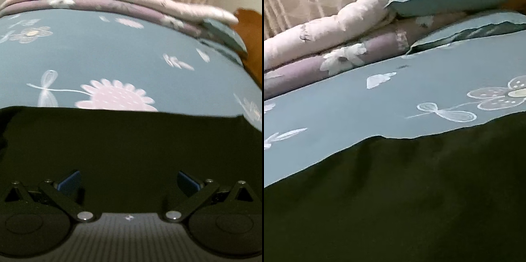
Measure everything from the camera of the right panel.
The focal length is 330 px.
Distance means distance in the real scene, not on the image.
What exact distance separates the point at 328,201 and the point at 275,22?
2450mm

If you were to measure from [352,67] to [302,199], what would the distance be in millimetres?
847

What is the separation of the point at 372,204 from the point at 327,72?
89.1cm

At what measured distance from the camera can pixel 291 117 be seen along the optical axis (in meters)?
0.662

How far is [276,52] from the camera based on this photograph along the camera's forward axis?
3.566 ft

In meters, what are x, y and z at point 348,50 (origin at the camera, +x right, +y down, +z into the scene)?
(-0.144, -0.270, 1.074)

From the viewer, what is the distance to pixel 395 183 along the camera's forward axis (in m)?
0.262

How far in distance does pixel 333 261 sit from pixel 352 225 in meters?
0.034

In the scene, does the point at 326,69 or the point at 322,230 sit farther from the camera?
the point at 326,69

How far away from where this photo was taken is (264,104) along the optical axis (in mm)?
973

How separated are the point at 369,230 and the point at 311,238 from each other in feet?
0.148

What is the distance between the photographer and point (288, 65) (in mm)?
1096

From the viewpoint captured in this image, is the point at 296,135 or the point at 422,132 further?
the point at 296,135

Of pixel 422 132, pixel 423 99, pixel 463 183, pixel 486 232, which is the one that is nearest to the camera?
pixel 486 232

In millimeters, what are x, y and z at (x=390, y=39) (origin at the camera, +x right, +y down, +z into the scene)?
(-8, -303, 1068)

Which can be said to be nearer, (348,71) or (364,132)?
(364,132)

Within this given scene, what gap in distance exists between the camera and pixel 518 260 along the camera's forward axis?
16.2cm

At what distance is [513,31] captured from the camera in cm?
97.6

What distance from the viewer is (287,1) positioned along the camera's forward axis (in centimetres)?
233.6

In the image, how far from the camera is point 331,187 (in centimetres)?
28.1

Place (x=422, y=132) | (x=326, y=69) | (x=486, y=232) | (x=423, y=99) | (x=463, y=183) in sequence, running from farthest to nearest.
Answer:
1. (x=326, y=69)
2. (x=423, y=99)
3. (x=422, y=132)
4. (x=463, y=183)
5. (x=486, y=232)

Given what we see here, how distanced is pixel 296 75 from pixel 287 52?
0.309 ft

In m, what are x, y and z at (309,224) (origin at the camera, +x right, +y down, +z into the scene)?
(-0.066, 0.071, 0.244)
